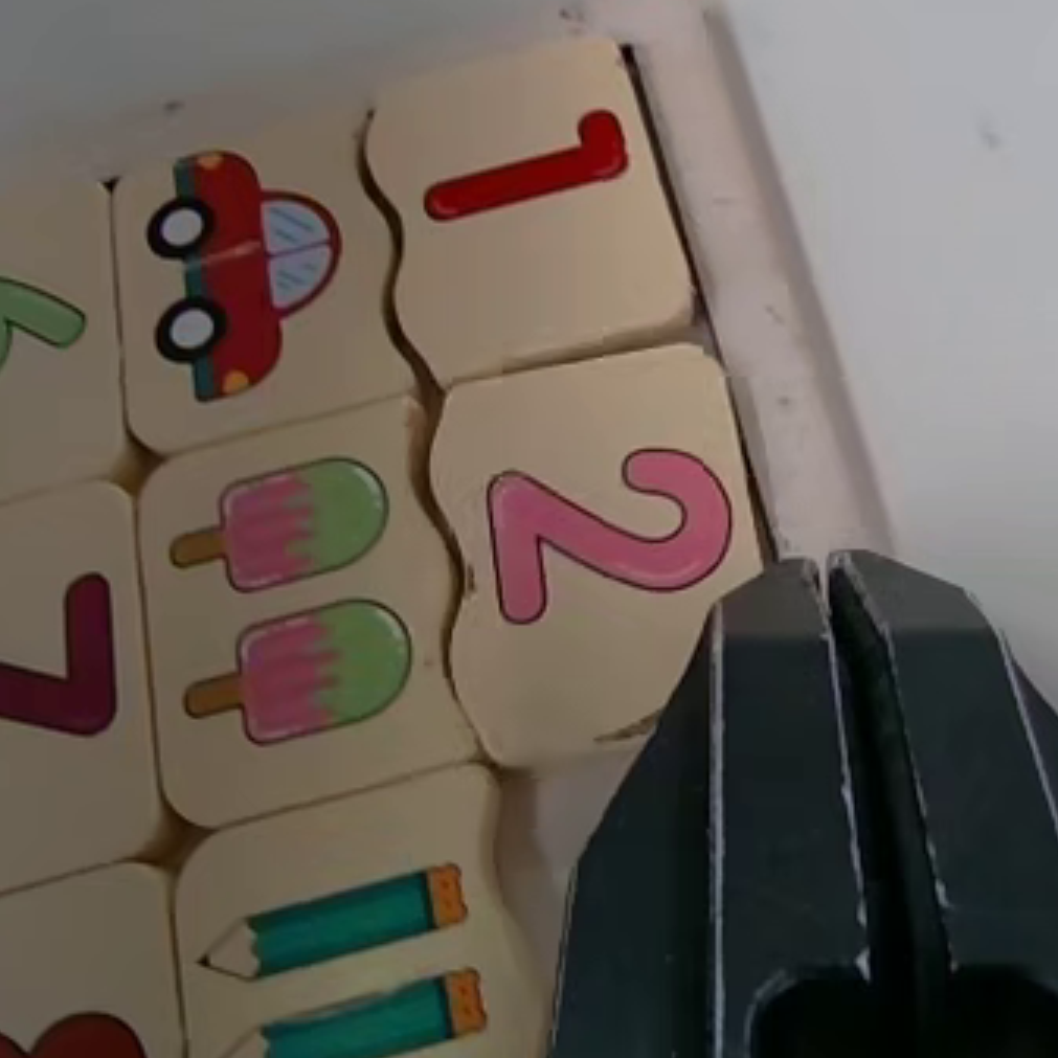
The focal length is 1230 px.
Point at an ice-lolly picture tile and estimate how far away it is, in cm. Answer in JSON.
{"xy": [519, 174], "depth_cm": 12.3}
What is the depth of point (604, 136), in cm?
12.4
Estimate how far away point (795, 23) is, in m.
0.13
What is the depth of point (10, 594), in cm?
11.1
